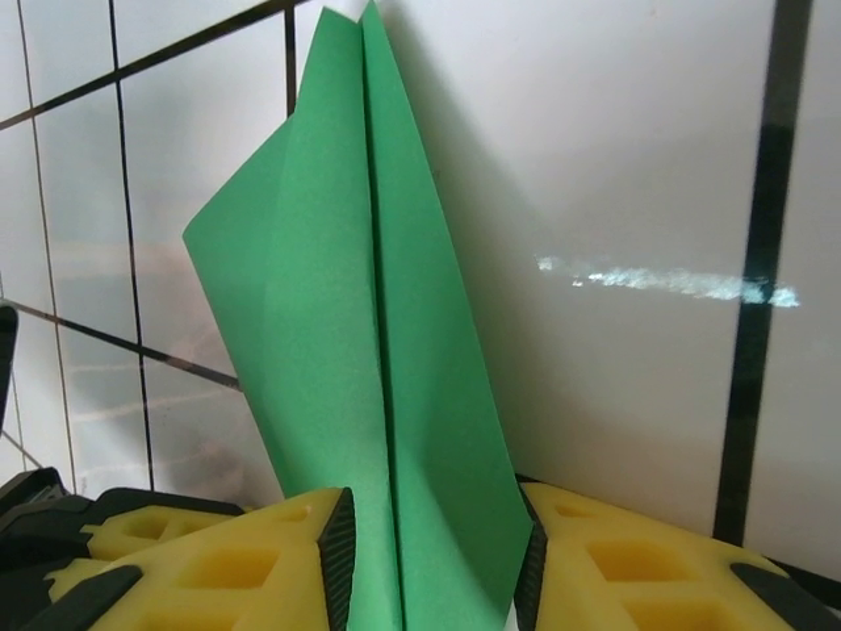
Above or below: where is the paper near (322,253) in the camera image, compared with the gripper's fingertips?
above
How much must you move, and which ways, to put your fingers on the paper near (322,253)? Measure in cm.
2.2cm to the left, 3.7cm up, 3.4cm forward
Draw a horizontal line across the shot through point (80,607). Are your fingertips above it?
yes
